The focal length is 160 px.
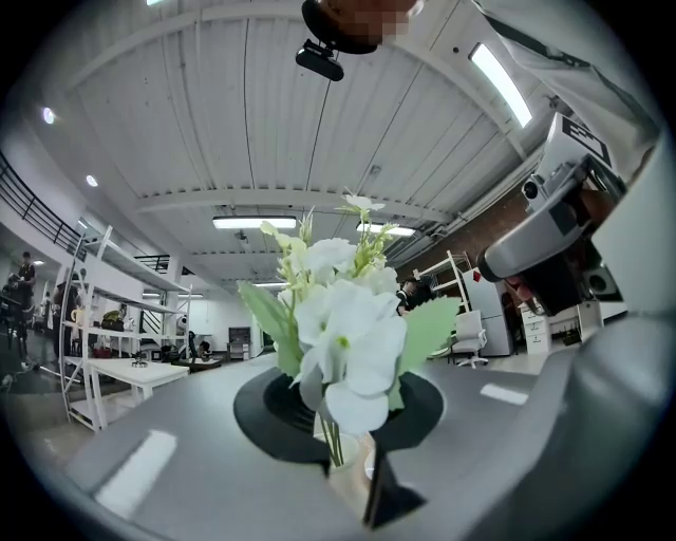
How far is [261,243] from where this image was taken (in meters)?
3.33

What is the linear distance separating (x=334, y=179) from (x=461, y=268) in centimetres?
312.6

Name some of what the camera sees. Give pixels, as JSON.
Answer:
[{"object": "stems", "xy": [333, 439]}]

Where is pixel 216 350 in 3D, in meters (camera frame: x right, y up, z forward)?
(-4.209, -2.905, 4.523)

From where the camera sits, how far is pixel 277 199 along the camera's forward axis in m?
2.00

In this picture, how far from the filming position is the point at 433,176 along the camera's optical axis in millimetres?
2079

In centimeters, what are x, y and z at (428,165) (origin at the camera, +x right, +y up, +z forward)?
(133.6, 148.0, 186.9)

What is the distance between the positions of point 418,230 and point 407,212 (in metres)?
1.07

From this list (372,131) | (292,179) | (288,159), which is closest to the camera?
(372,131)

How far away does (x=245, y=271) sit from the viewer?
452.6cm

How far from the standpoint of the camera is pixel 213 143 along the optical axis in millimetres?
1206

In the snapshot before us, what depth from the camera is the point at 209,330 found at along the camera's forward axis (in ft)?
15.01

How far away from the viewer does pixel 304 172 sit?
1.87 m

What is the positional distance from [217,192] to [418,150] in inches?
107.38

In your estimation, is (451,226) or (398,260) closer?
(451,226)

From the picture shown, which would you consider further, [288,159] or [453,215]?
[453,215]

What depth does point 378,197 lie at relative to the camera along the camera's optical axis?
2.47 meters

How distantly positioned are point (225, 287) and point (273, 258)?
2.51 metres
